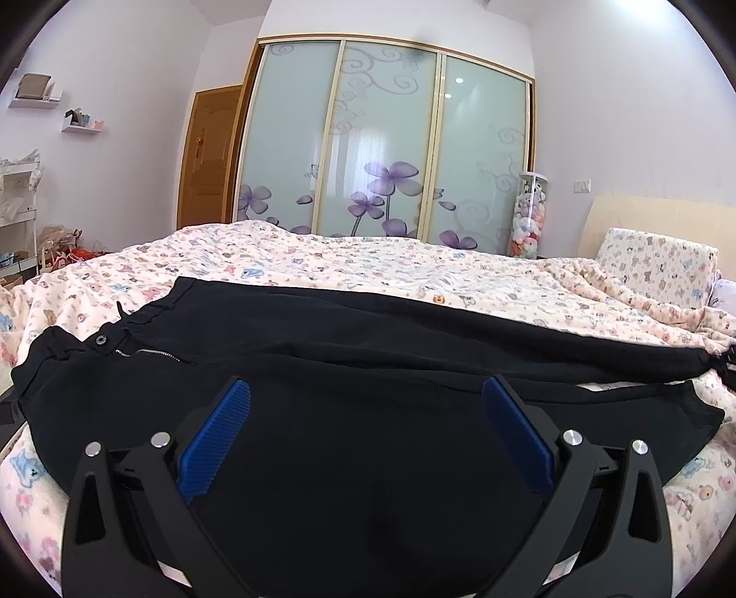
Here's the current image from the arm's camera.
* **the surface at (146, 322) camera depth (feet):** 1.0
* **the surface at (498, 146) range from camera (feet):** 6.5
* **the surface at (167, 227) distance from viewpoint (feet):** 8.8
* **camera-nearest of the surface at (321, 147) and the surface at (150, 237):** surface at (321, 147)
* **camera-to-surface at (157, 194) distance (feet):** 7.7
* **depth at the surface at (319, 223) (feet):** 7.3
